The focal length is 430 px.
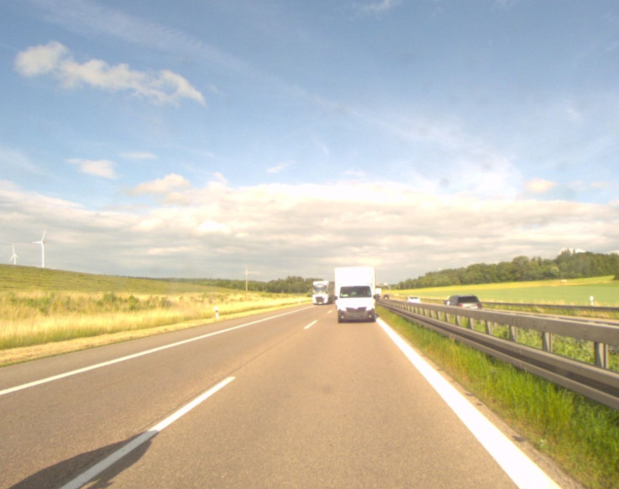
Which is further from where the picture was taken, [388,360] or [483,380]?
[388,360]

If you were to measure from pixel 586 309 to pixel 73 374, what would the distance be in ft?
100

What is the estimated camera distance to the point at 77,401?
289 inches

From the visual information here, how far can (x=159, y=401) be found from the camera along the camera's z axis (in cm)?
702

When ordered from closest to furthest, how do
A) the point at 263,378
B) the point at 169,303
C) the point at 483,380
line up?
the point at 483,380 → the point at 263,378 → the point at 169,303

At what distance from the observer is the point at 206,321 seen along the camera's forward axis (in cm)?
3062

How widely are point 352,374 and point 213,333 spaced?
12.9 meters

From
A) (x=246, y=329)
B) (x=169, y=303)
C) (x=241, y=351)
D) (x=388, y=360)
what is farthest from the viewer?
(x=169, y=303)

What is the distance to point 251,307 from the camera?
50.2 metres

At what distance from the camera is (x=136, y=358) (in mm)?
12692

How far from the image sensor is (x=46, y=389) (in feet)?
28.4

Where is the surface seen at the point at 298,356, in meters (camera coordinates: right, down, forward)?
(-0.26, 3.03, 11.38)

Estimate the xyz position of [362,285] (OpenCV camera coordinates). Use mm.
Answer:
(3121, 2359, 24170)

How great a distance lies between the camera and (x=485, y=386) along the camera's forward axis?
20.3 feet

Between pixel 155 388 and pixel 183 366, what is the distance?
2.64 m

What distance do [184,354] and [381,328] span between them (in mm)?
9496

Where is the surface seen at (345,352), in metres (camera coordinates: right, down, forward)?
(1.06, 3.02, 11.66)

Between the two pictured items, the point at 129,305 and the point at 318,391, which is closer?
the point at 318,391

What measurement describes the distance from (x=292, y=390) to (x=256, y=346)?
6.90 m

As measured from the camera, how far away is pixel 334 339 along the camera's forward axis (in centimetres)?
1514

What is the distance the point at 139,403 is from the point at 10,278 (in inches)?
2616

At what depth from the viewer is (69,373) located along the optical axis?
10573 millimetres
